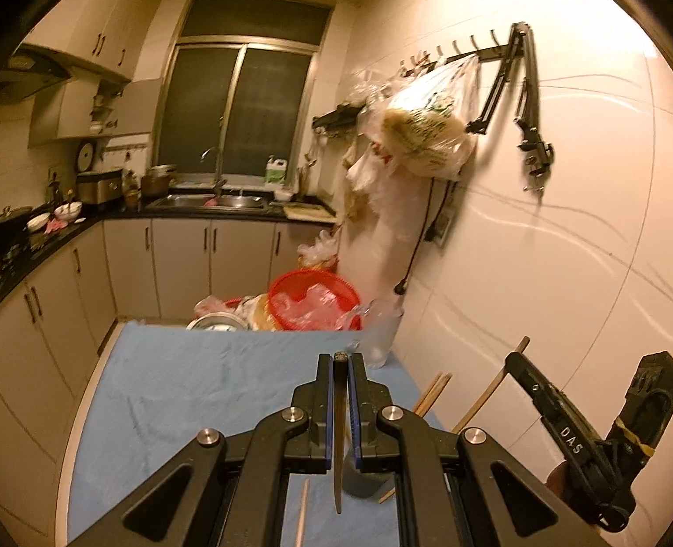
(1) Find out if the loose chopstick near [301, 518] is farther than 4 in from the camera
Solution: yes
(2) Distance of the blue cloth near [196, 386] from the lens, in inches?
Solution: 17.5
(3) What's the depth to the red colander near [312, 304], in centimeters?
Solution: 88.5
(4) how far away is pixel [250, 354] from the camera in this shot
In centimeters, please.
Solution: 56.8
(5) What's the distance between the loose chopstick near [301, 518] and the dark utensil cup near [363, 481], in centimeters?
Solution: 11.0
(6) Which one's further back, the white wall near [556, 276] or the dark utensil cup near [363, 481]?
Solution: white wall
